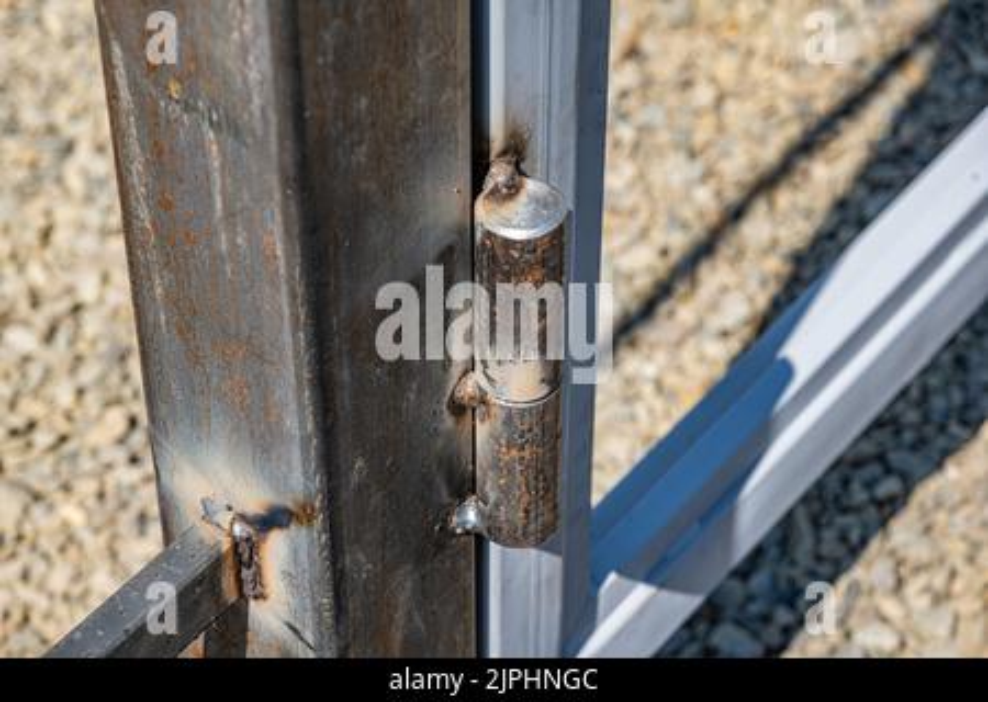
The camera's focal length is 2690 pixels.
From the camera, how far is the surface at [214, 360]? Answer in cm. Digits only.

70.4

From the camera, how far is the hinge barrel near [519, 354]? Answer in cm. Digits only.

71.1

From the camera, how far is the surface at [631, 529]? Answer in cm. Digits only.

95.8

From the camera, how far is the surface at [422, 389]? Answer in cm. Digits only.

72.3

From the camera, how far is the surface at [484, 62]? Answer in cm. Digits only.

69.7

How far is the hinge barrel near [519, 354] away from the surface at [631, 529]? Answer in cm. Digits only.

25.8

